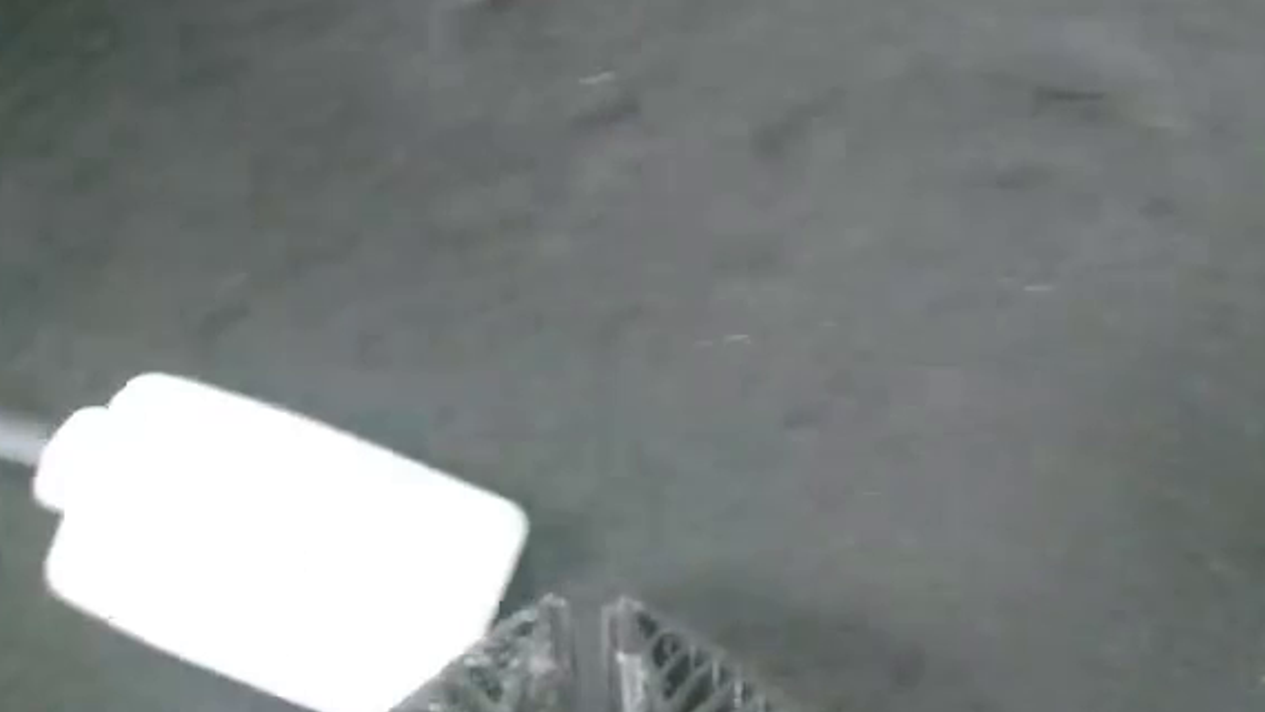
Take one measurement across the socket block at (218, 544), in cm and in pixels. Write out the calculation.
Real size ≈ 3.4 cm
Opposite edges: (174, 656), (274, 407)
Size in the image = √((274 - 174)² + (656 - 407)²) = 268 px
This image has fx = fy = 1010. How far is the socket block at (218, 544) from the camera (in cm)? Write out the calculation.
Distance from the camera = focal length × real size / size in the image = 1010 × 3.4 / 268 = 12.8 cm
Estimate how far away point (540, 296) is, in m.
0.14
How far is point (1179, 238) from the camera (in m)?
0.15
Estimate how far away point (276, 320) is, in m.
0.14
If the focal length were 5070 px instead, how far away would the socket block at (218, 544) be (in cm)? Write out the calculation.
Distance from the camera = focal length × real size / size in the image = 5070 × 3.4 / 268 = 64.3 cm
